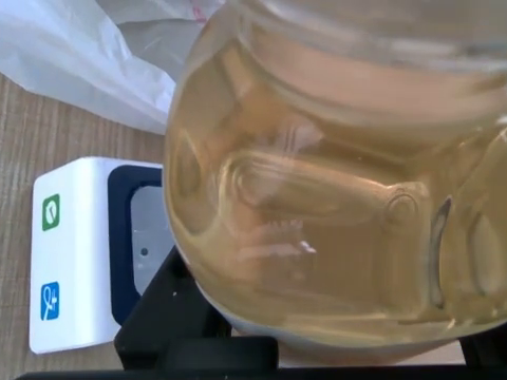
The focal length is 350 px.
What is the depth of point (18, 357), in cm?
17.3
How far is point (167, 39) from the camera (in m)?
0.307
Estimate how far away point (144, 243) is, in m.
0.182
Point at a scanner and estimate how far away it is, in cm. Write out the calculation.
Position in the image: (87, 253)
Endpoints: (99, 344), (104, 157)
Apparent size = sqrt((104 - 99)^2 + (344 - 157)^2) = 187 px
True size: about 9.0 cm
Distance = focal length * true size / apparent size = 350 * 9.0 / 187 = 16.8 cm
